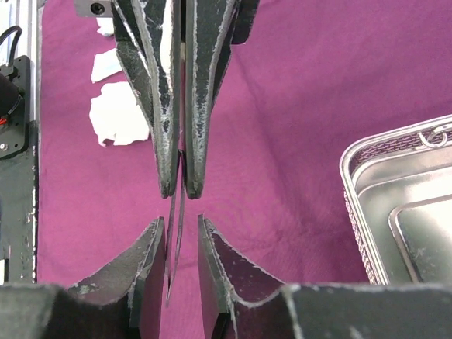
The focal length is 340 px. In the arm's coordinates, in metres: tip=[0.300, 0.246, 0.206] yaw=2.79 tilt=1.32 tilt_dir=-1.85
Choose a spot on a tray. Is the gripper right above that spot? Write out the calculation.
Tray: pixel (429, 172)
Where the gripper would land: (243, 284)
Error right in the picture ≈ 0.173 m
Error up in the picture ≈ 0.087 m
Picture right, in the arm's axes = (cos(yaw), sin(yaw)) = (cos(2.79), sin(2.79)) = (-0.939, 0.344)
Picture up, in the arm's axes = (-sin(yaw), cos(yaw)) = (-0.344, -0.939)
Move = error right × picture right + error up × picture up = 0.173 × (-0.939, 0.344) + 0.087 × (-0.344, -0.939) = (-0.192, -0.022) m
New position = tip + move = (0.300, 0.246) + (-0.192, -0.022) = (0.108, 0.224) m
Distance to move = √((-0.192)² + (-0.022)²) = 0.193 m
Lined up (within 0.02 m)? 0.193 ≥ 0.02, so no
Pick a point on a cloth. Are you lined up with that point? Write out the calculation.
Cloth: pixel (349, 69)
Where the gripper would land: (243, 284)
Error right in the picture ≈ 0.134 m
Error up in the picture ≈ 0.224 m
Picture right, in the arm's axes = (cos(yaw), sin(yaw)) = (cos(2.79), sin(2.79)) = (-0.939, 0.344)
Picture up, in the arm's axes = (-sin(yaw), cos(yaw)) = (-0.344, -0.939)
Move = error right × picture right + error up × picture up = 0.134 × (-0.939, 0.344) + 0.224 × (-0.344, -0.939) = (-0.203, -0.164) m
New position = tip + move = (0.300, 0.246) + (-0.203, -0.164) = (0.097, 0.082) m
Distance to move = √((-0.203)² + (-0.164)²) = 0.261 m
Lined up (within 0.02 m)? 0.261 ≥ 0.02, so no
